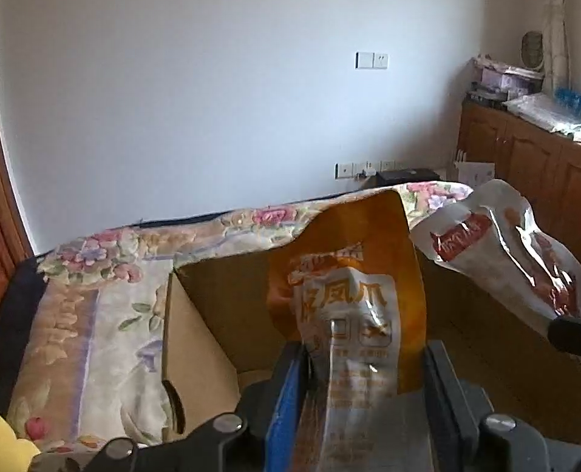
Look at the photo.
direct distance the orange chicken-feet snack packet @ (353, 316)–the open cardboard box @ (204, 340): 18 cm.
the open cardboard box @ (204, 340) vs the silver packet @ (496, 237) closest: The silver packet.
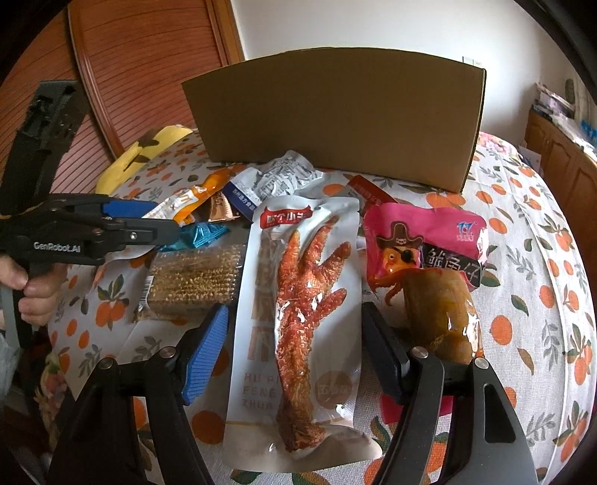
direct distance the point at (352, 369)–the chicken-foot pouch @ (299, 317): 4 cm.
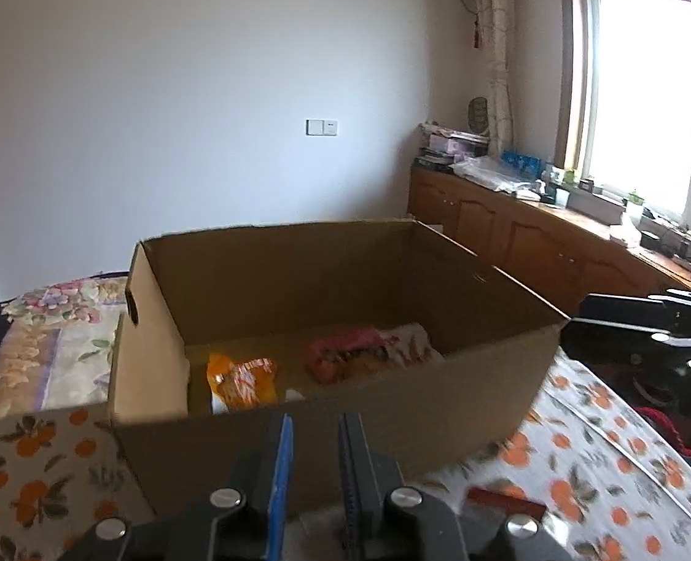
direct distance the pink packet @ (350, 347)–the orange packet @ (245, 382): 11 cm.
